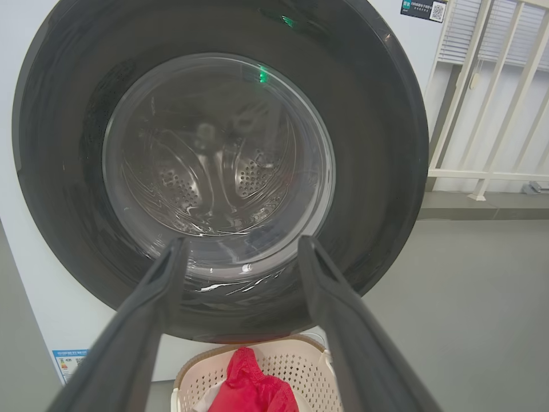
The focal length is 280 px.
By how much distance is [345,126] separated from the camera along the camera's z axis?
385 mm

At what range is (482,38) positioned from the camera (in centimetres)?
136.0

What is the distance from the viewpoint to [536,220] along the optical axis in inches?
67.97

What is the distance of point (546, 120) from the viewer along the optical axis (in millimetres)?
1590

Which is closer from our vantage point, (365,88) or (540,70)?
(365,88)

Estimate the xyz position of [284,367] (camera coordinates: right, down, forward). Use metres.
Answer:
(0.021, 0.333, 0.561)

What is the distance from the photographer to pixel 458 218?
167.1cm

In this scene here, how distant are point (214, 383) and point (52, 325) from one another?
0.311 meters

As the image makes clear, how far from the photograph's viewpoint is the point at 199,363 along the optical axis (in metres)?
0.469

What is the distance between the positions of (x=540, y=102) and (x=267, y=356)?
190.4 centimetres

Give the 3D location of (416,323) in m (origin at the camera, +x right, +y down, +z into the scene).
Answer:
(0.438, 0.367, 0.889)

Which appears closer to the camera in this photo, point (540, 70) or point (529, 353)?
point (529, 353)

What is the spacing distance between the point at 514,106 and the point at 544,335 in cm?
111.4

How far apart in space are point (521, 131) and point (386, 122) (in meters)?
1.724

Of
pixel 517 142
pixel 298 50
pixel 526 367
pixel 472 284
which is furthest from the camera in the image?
pixel 517 142

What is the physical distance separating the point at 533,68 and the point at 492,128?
0.309 meters

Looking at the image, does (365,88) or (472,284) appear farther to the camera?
(472,284)

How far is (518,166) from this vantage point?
5.440 feet

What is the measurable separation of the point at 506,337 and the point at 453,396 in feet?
1.289

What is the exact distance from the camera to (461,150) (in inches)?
61.82

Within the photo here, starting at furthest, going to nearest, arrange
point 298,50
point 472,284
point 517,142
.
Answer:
1. point 517,142
2. point 472,284
3. point 298,50

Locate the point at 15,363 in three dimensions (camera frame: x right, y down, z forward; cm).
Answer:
(-53.1, 32.3, 48.0)

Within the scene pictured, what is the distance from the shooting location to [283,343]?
0.543 meters
